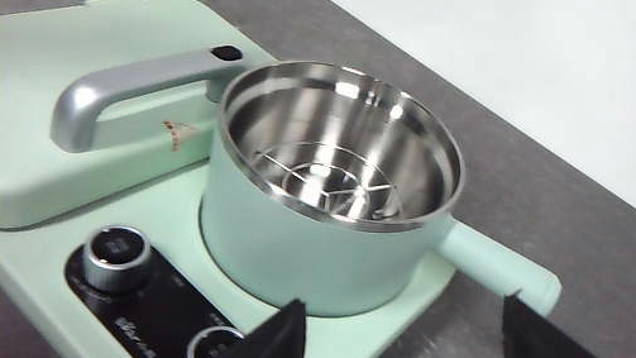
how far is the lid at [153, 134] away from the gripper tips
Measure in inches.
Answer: 11.8in
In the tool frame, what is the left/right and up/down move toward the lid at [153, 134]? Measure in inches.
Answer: left: 6.3in / down: 1.3in
